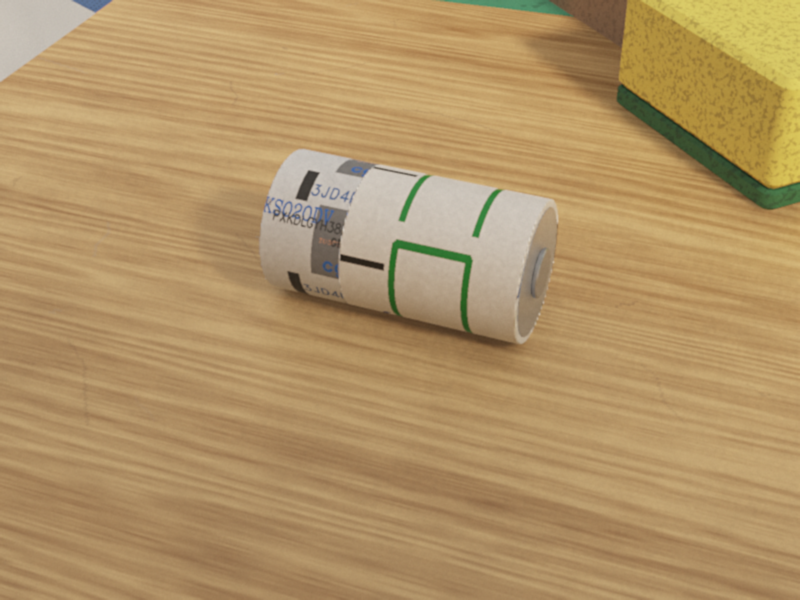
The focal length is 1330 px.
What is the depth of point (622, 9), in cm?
42.6
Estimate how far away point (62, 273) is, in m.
0.32
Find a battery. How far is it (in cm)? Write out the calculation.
Location: (409, 244)
Opposite edges: (262, 216), (550, 274)
Size in the image = √((550 − 262)² + (274 − 216)²) = 294 px
Actual size ≈ 6.6 cm
Depth = focal length × actual size / size in the image = 1330 × 6.6 / 294 = 29.9 cm
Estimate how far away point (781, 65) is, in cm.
33.5
